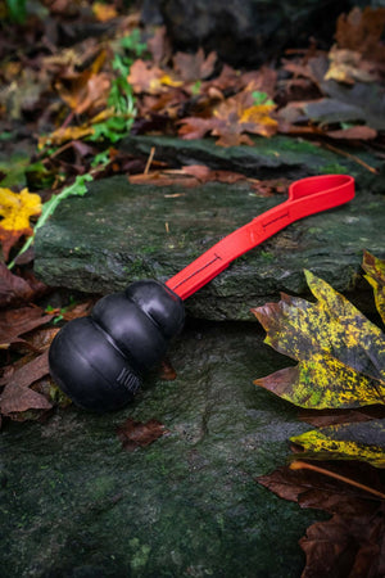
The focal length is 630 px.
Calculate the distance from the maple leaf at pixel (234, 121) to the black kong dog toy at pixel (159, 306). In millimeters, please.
361
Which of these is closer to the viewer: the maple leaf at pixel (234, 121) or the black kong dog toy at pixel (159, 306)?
black kong dog toy
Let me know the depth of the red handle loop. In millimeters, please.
506
